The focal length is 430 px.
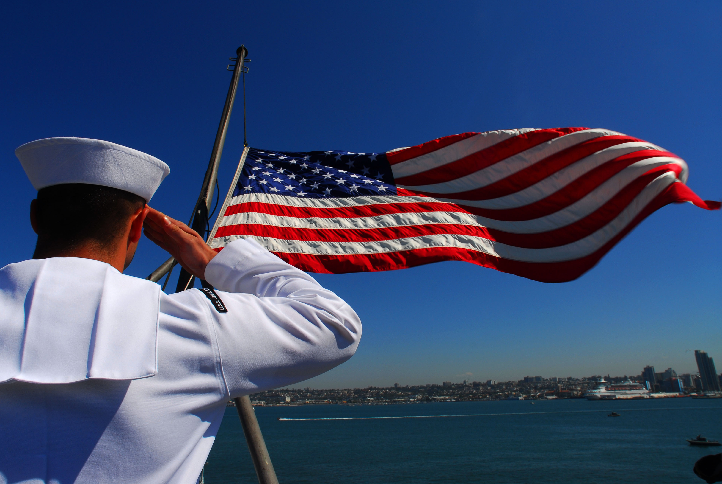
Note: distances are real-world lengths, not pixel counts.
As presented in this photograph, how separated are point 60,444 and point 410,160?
14.1ft

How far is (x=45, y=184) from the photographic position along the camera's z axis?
865 mm

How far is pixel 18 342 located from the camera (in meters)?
0.58

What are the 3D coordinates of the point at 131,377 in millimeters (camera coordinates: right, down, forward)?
(-324, 191, 605)

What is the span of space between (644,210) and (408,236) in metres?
2.19

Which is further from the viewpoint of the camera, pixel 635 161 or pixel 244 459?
pixel 244 459

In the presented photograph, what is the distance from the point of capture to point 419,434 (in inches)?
3108

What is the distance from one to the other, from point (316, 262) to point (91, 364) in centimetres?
333

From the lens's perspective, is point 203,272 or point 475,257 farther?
point 475,257

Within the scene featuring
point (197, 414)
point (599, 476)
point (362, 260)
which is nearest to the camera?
point (197, 414)

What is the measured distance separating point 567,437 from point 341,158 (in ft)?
264

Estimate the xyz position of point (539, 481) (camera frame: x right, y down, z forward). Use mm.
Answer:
(17746, 23831, 42625)

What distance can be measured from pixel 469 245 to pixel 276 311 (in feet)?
11.9

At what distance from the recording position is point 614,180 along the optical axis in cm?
424

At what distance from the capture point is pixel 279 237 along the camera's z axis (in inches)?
154

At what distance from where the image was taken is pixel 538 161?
4.50 metres

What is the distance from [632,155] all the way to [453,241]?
6.40 feet

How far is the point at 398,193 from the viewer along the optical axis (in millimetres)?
4508

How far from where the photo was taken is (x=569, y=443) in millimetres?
64438

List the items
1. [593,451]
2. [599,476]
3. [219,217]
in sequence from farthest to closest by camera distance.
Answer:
[593,451] > [599,476] > [219,217]

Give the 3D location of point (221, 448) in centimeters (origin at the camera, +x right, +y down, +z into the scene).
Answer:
(-2395, 3545, 7381)

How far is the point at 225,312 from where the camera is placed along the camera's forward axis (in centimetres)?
76

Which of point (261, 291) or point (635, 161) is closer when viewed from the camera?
point (261, 291)
